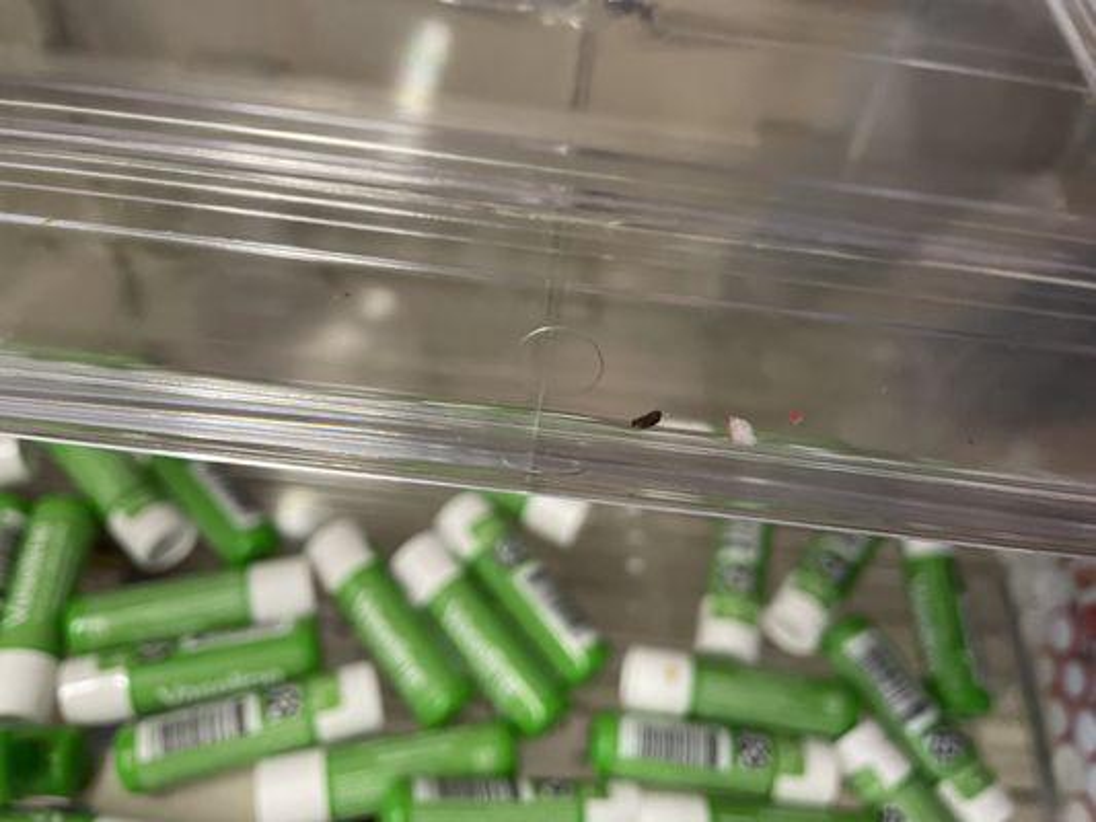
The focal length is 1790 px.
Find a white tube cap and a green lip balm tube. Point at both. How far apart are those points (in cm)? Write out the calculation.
White tube cap: at (155, 535), depth ≈ 43.6 cm
Green lip balm tube: at (247, 728), depth ≈ 41.8 cm
Offset in the image plane ≈ 5.1 cm
Depth offset = 43.6 - 41.8 = 1.8 cm
Distance = sqrt(offset in the image plane^2 + depth offset^2) = sqrt(5.1^2 + 1.8^2) = 5.4 cm
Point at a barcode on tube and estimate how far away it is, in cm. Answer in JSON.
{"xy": [198, 728], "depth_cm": 41.7}
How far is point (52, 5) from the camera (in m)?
0.404
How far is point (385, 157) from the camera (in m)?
0.388
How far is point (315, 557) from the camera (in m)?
0.440
